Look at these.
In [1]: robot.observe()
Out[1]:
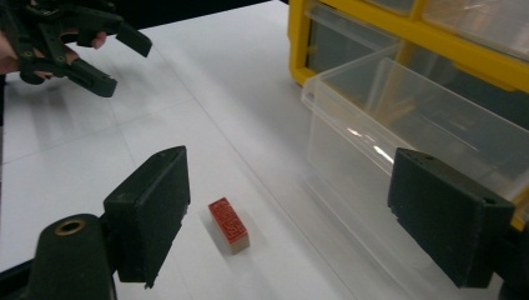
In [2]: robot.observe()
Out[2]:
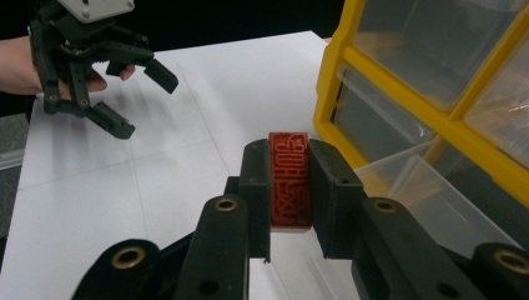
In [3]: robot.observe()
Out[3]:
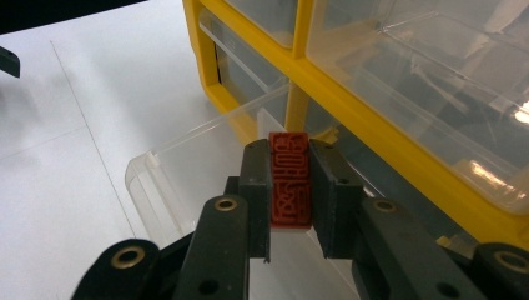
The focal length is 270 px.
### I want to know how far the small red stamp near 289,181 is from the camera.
3.8 in or so.

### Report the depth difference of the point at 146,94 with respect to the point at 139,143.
The point at 146,94 sits 1.8 in further back.

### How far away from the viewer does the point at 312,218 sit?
The camera is 3.6 in from the point at 312,218.

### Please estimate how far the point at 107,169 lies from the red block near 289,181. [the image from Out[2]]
Around 10.3 in.

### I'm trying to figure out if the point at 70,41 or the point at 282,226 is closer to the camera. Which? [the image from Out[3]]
The point at 282,226 is closest.

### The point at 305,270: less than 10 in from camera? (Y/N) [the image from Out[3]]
Y

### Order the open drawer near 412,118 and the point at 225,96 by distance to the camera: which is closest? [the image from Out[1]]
It looks like the open drawer near 412,118 is nearer.

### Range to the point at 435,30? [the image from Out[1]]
The point at 435,30 sits about 7.4 in away.

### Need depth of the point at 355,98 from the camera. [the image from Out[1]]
It's about 8.5 in away.

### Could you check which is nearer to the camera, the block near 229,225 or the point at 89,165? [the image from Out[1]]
The block near 229,225, it seems.

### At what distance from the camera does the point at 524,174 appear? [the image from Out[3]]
Depth: 3.4 in.

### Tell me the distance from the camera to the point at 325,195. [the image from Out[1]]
9.4 in, roughly.

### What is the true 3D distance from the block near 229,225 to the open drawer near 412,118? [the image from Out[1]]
6.2 in

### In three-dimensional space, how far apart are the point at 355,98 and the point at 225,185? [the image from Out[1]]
The distance is about 5.3 in.

